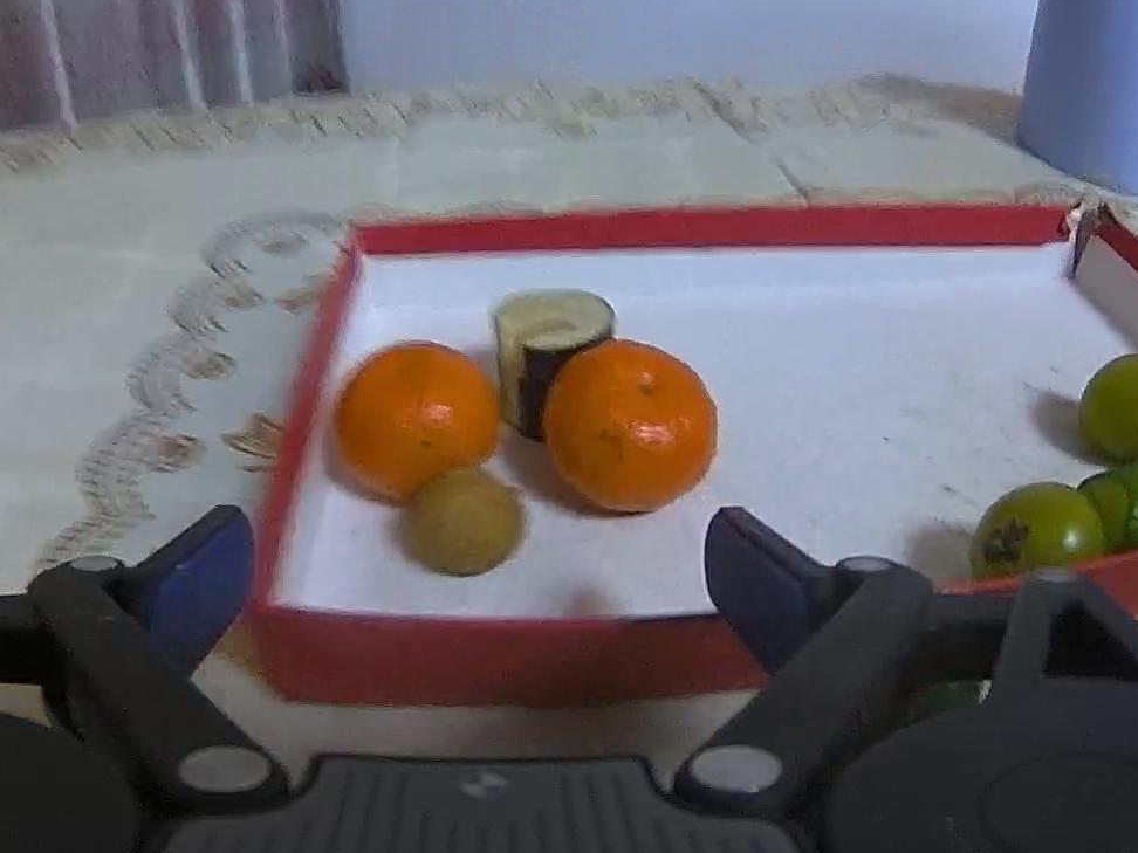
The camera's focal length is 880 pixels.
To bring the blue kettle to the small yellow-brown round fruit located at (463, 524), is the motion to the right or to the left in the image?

Left.

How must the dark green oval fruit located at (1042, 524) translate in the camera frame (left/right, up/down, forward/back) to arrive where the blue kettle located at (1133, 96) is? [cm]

27.6 cm to the right, 18.2 cm up, 25.3 cm forward.

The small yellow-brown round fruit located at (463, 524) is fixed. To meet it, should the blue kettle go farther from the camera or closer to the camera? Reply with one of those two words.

Closer.

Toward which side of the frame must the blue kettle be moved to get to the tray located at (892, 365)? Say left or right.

Left.

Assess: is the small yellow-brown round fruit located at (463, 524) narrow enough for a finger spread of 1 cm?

No.

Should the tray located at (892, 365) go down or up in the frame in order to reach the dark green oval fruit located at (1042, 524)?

Down.

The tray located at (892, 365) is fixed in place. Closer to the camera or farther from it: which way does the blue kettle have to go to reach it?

Closer.

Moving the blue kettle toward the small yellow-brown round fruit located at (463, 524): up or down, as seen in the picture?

Down.

